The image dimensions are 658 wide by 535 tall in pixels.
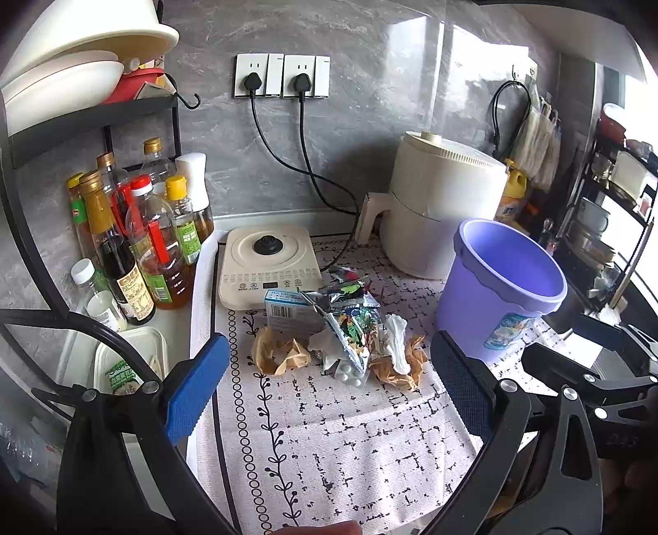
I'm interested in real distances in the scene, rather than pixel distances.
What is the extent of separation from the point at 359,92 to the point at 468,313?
450mm

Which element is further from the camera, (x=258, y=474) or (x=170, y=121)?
(x=170, y=121)

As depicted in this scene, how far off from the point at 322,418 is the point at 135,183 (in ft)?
1.252

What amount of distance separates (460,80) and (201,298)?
0.735m

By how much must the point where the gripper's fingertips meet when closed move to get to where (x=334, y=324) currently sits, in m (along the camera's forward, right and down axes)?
(0.149, 0.007, 0.034)

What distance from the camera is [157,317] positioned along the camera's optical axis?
345 mm

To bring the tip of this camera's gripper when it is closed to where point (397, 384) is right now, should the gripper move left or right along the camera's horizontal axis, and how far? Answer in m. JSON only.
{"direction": "right", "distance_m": 0.086}

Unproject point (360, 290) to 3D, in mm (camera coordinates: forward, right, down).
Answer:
(310, 40, 33)

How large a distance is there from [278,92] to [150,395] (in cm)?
48.0

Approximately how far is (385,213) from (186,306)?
422mm

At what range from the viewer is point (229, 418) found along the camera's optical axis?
0.806 ft

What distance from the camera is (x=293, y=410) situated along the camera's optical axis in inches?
10.56

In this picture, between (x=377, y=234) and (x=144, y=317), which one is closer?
(x=144, y=317)

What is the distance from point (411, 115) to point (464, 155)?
0.226 m

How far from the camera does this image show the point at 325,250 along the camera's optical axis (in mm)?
535

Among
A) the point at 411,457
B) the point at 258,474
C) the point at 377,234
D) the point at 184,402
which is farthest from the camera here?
the point at 377,234

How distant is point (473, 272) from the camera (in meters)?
0.266

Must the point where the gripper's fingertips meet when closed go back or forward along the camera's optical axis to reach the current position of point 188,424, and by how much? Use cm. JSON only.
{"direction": "back", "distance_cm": 6.4}

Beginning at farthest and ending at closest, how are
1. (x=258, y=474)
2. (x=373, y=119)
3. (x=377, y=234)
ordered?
(x=377, y=234)
(x=373, y=119)
(x=258, y=474)

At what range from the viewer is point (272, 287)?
0.394 metres

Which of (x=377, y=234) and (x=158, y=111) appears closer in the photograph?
(x=158, y=111)

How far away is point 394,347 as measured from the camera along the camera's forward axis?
274 millimetres

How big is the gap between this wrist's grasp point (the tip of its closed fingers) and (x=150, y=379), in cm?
14.4

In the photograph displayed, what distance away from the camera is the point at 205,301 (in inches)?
14.87

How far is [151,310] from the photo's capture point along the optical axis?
33.8cm

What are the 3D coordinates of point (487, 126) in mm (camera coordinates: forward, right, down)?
(528, 445, -384)

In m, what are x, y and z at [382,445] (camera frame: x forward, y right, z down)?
(0.235, 0.064, 0.213)
